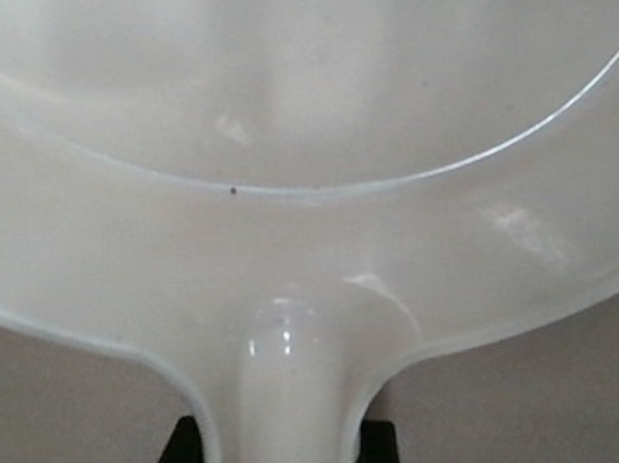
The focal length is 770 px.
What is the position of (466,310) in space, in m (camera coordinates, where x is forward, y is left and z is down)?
(0.153, -0.031, 0.016)

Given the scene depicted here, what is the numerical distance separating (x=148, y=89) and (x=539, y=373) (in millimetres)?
128

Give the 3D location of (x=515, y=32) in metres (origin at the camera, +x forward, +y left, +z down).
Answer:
(0.171, -0.047, -0.045)

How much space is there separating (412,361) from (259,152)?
6.3 centimetres

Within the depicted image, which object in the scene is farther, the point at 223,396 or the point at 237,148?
the point at 237,148

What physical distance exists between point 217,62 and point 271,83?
1.3 centimetres

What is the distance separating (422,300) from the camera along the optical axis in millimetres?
158

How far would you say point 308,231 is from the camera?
0.174 metres

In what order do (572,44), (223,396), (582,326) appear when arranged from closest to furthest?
(223,396)
(572,44)
(582,326)

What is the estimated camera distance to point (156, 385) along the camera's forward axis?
215mm

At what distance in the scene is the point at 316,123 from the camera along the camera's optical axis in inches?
7.06

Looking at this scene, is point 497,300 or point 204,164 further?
point 204,164

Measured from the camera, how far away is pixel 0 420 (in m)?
0.221

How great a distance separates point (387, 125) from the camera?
0.178 m

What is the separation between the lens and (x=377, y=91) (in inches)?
6.95

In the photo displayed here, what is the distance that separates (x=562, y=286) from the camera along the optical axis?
0.148 metres

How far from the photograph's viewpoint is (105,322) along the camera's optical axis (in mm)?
150

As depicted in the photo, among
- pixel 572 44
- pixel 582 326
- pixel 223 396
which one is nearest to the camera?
pixel 223 396

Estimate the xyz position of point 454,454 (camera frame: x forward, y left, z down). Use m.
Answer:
(0.220, -0.042, 0.064)

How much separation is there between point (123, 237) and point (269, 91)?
47mm

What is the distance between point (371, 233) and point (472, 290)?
0.091 ft
